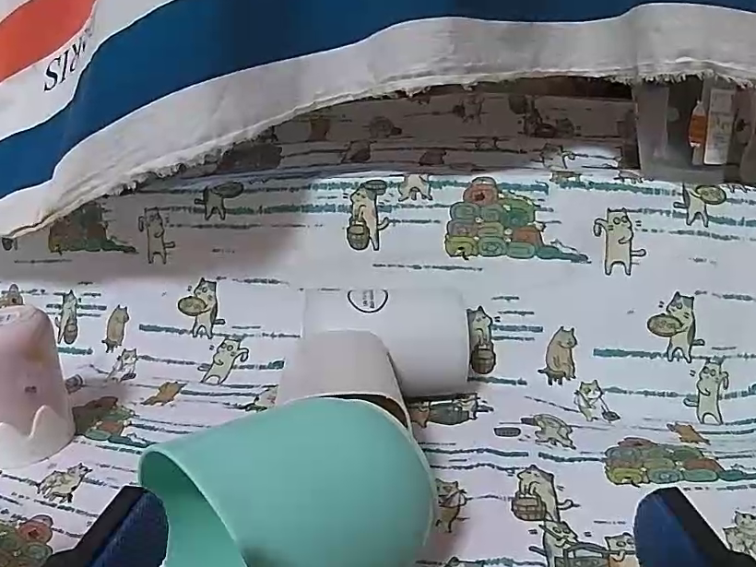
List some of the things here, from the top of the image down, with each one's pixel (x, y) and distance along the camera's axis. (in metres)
- white cup: [423, 334], 0.368 m
- white cup: [356, 364], 0.302 m

